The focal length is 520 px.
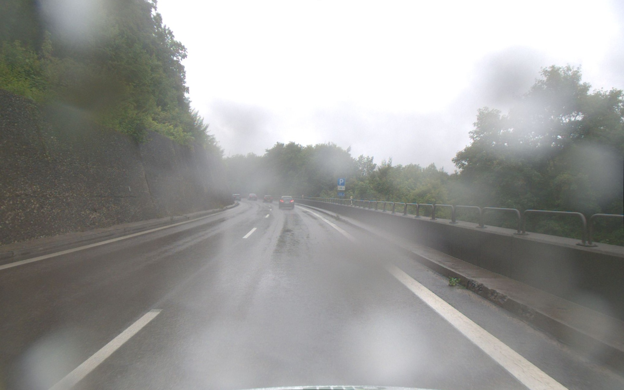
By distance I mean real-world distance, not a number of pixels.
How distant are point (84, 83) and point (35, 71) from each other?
5.98 meters

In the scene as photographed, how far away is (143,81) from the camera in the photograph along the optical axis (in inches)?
2425

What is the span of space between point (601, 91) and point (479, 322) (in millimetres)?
30146

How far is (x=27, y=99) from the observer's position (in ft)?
55.2

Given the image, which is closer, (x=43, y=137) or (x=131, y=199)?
(x=43, y=137)

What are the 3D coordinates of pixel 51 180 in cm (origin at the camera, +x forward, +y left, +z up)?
(1651, 835, 33)

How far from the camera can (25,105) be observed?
1619 cm

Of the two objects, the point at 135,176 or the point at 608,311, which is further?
the point at 135,176

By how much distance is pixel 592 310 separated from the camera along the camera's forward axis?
247 inches

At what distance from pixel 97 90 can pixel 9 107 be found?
18.5 m

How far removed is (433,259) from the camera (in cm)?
1146

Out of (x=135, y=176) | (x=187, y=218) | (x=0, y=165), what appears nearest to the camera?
(x=0, y=165)

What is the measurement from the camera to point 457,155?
111ft

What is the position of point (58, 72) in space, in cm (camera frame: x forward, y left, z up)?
(2912, 1435, 631)

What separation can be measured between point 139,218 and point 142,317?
19.1 m

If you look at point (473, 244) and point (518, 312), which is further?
point (473, 244)

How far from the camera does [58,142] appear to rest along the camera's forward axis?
17708 millimetres

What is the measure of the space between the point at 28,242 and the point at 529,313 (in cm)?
1309

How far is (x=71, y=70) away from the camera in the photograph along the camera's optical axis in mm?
29740

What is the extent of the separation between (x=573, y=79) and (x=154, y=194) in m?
24.7

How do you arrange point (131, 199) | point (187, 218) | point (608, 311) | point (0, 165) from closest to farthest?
point (608, 311) → point (0, 165) → point (131, 199) → point (187, 218)

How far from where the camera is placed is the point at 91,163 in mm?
20407

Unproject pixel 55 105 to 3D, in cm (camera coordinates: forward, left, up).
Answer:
(2023, 1010, 316)
